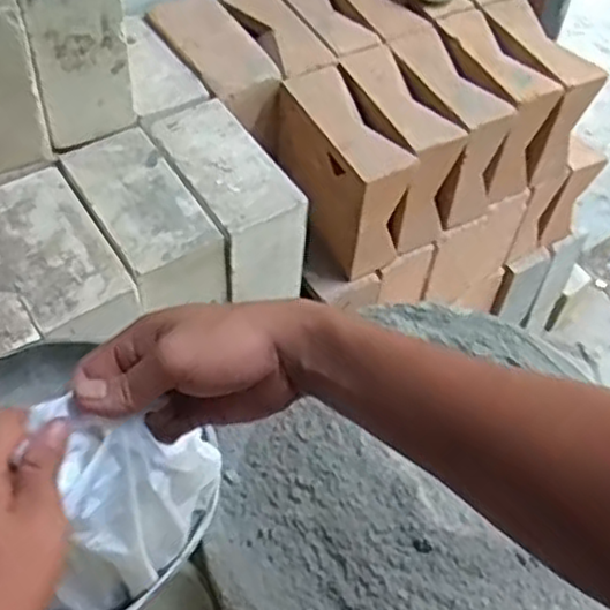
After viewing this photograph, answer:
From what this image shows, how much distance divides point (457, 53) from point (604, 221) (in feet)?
3.625

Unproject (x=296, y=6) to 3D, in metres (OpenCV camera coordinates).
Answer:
(-0.012, -0.424, 1.119)

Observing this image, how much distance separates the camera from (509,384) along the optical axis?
0.391 metres

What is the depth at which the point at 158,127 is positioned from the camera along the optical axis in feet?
3.112

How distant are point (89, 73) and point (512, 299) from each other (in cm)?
91.8

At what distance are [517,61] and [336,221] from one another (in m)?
0.341

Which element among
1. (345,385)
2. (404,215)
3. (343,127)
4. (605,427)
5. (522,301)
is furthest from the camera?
(522,301)

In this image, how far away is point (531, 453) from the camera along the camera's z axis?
38.2cm

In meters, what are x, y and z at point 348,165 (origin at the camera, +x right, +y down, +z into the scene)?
(0.052, -0.165, 0.946)

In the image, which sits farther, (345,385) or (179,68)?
(179,68)

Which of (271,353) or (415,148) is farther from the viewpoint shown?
(415,148)

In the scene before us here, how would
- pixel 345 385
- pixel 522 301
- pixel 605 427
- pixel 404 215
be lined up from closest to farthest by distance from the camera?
pixel 605 427
pixel 345 385
pixel 404 215
pixel 522 301

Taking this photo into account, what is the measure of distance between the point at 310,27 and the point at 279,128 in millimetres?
157

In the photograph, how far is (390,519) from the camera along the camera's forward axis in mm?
701

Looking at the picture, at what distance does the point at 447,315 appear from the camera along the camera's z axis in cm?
87.9

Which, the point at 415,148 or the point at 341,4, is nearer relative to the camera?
the point at 415,148

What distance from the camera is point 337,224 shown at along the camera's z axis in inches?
41.46

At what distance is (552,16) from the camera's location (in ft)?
5.015

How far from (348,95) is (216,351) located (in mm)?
653

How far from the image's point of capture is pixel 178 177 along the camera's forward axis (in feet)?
2.963

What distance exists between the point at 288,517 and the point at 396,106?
0.530m

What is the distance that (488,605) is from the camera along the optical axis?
68.3 centimetres

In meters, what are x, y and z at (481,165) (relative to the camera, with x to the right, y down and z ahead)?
(0.241, -0.190, 1.082)
